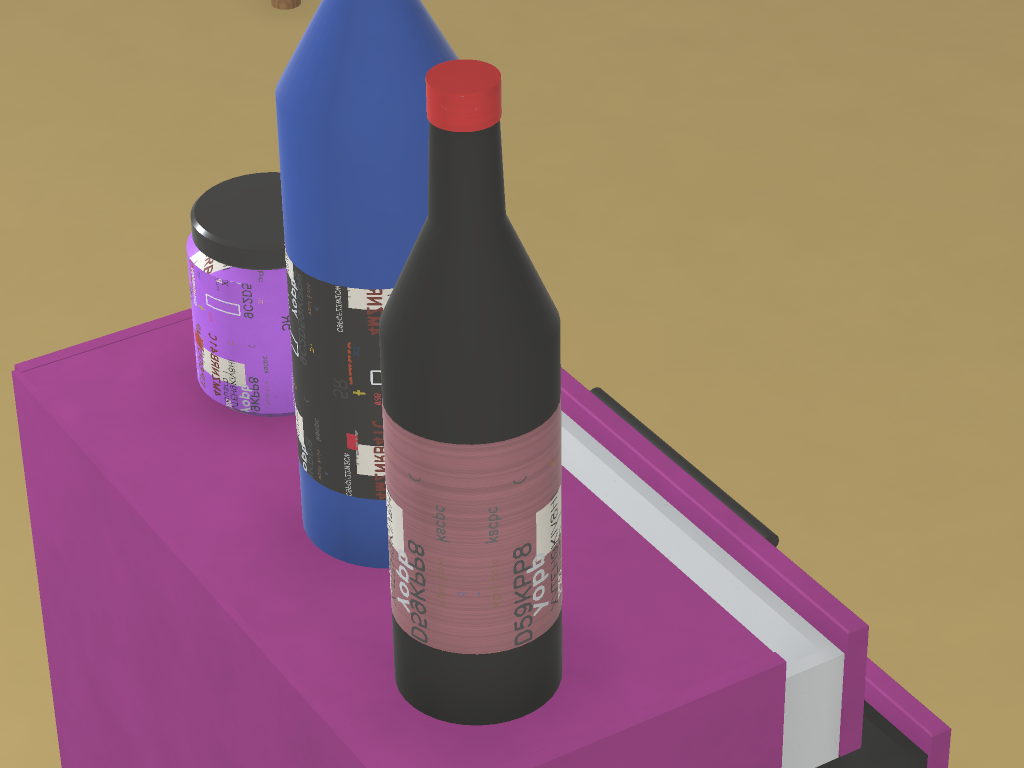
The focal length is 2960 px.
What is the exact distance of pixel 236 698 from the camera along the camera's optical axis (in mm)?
1403

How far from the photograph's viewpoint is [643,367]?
2.212 meters

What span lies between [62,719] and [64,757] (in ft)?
0.103

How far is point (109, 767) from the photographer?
1620mm

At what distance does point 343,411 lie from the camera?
4.463 feet

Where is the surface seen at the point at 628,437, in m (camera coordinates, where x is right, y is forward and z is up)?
(0.060, 1.514, -0.027)

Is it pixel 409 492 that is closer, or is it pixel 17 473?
pixel 409 492

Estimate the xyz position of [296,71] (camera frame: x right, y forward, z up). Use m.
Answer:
(-0.094, 1.295, 0.137)

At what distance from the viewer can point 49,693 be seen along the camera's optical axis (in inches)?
74.72

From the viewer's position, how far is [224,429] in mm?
1506

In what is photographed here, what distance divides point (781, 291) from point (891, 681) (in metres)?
0.846

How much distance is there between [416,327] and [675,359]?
1024mm

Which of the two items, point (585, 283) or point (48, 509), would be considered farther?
point (585, 283)

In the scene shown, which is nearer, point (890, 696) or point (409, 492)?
point (409, 492)

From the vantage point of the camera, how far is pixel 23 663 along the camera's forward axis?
6.313 feet

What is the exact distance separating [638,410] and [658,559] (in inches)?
29.87

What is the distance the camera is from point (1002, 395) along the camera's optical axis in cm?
217.3

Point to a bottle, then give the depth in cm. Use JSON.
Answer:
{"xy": [472, 433], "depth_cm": 122.1}
